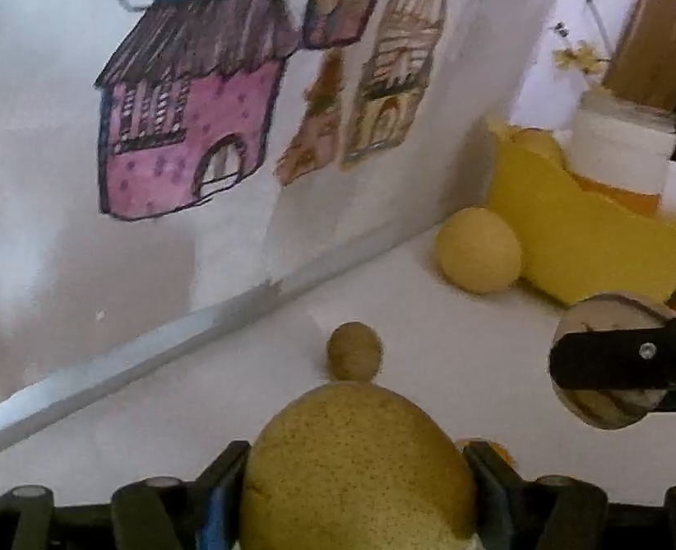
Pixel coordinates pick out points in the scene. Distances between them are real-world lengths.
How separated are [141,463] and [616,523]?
0.158 metres

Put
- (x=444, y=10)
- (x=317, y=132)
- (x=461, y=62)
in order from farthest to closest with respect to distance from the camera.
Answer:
1. (x=461, y=62)
2. (x=444, y=10)
3. (x=317, y=132)

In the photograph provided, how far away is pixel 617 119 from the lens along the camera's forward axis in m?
0.397

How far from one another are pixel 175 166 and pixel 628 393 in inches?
6.38

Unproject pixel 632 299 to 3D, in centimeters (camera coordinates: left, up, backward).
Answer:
(-10.2, -0.8, -19.4)

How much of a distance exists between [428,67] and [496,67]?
13.9cm

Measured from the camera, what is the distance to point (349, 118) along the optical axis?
271mm

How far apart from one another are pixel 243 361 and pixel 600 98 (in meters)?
0.329

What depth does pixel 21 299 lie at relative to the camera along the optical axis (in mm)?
149

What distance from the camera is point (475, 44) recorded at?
1.231 ft

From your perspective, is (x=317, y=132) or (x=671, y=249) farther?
(x=671, y=249)

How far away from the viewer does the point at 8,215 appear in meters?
0.139

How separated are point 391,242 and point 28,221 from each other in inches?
11.84

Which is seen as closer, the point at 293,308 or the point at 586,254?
the point at 293,308

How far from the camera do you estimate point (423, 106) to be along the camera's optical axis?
34.5 cm

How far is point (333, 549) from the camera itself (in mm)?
107

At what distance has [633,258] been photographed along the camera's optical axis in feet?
1.275

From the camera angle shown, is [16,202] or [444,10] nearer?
[16,202]

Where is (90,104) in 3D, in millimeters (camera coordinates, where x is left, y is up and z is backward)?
(66, 46, -149)

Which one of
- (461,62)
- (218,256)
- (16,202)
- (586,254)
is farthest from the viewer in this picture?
(586,254)

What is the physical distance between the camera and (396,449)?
4.73 inches

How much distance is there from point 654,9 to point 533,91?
0.492 ft

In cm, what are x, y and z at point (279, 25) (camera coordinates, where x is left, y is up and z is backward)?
(2.0, 8.5, -19.6)
